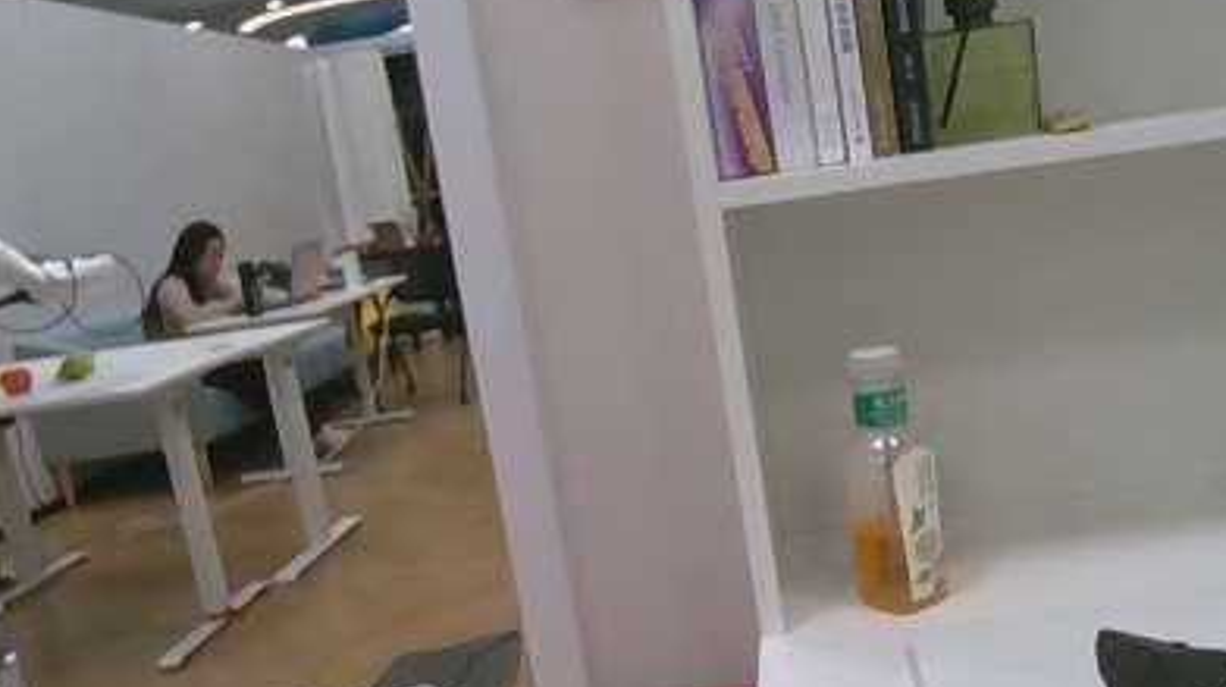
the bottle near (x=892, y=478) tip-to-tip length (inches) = 8
